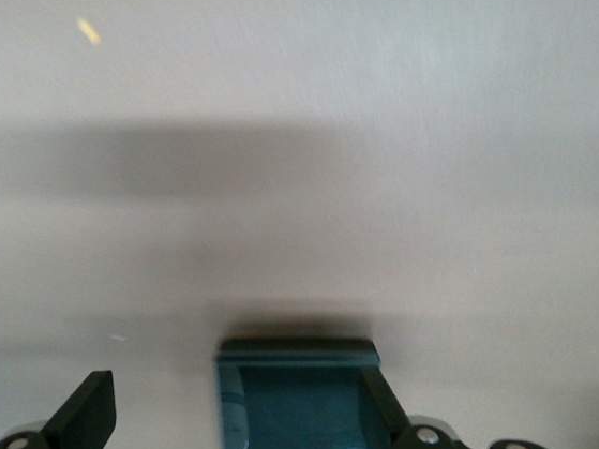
The separation between the fingertips and the glossy dark phone at <299, 406> measures 1.6 in.
